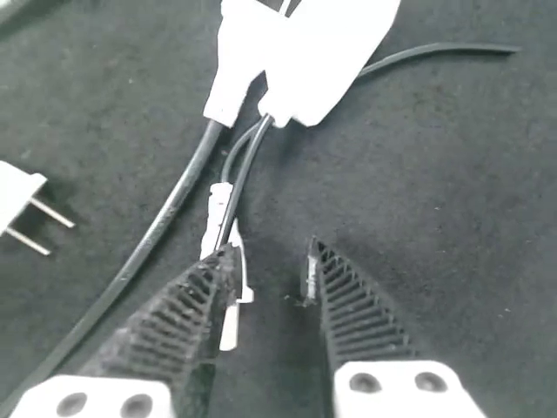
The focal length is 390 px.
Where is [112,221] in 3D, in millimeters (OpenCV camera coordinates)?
(-56, 6, 138)

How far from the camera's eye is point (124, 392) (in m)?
0.072

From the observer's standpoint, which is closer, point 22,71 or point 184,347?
point 184,347

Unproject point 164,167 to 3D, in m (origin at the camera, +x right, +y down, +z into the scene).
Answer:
(-0.038, -0.013, 0.138)

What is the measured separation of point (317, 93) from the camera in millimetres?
133

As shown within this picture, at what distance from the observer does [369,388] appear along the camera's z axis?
77mm

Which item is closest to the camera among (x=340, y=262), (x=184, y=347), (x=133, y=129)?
(x=184, y=347)

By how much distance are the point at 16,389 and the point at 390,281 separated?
14.1 centimetres

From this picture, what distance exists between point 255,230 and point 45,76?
0.285 feet

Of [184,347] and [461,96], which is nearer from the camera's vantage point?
[184,347]

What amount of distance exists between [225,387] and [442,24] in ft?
0.509

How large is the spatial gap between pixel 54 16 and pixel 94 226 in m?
0.070

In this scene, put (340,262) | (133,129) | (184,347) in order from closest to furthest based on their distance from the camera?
(184,347) < (340,262) < (133,129)

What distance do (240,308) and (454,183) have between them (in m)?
0.093

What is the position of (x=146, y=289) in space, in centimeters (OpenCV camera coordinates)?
(-4.5, 3.1, 14.2)

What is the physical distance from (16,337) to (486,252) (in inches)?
6.92

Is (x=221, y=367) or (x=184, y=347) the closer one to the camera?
(x=184, y=347)

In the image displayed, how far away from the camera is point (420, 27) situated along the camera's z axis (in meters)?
0.143

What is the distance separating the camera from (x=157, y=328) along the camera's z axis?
0.295 feet

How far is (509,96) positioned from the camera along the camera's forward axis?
14.9 centimetres

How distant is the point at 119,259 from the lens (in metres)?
0.139

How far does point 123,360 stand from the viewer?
0.269 feet

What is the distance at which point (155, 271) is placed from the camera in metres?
0.141
